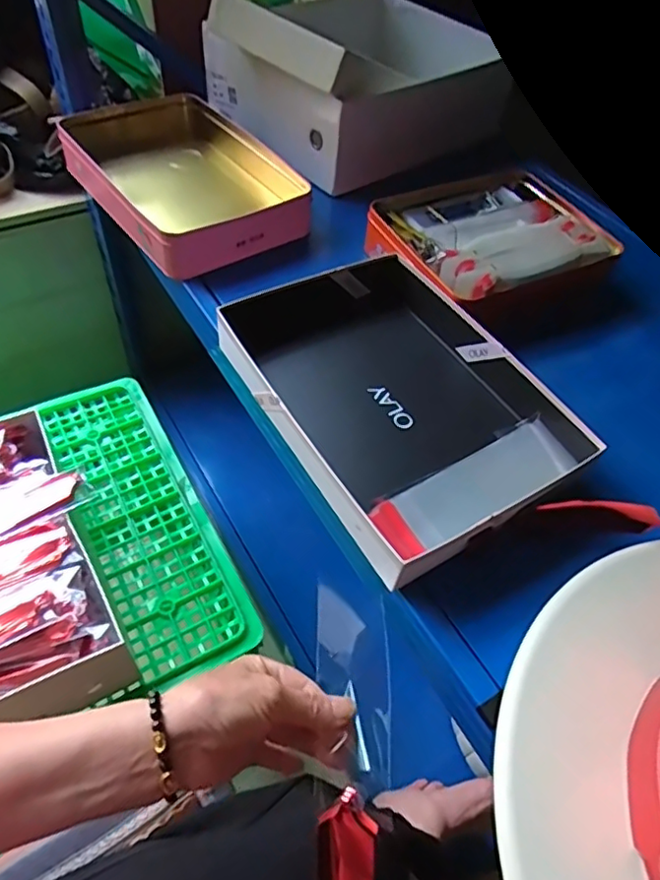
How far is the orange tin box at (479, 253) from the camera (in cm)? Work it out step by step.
Endpoints: (367, 214), (622, 253)
Real span ≈ 30.4 cm
Span in pixels = sqrt((622 - 367)^2 + (253 - 214)^2) = 258 px
Focal length ≈ 580 px
Distance from the camera = focal length * real span / span in pixels = 580 * 30.4 / 258 = 68.3 cm
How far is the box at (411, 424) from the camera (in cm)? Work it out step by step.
Endpoints: (324, 272), (502, 525)
Real span ≈ 28.8 cm
Span in pixels = sqrt((502 - 324)^2 + (525 - 272)^2) = 309 px
Distance from the camera = focal length * real span / span in pixels = 580 * 28.8 / 309 = 54.1 cm
